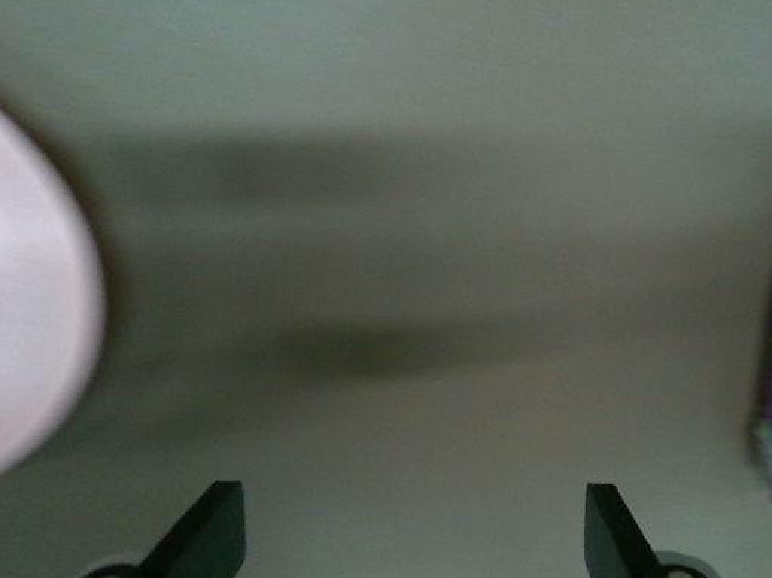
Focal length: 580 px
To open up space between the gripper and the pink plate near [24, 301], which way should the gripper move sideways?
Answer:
right
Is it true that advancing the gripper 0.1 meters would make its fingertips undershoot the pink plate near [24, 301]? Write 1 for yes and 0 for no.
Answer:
0
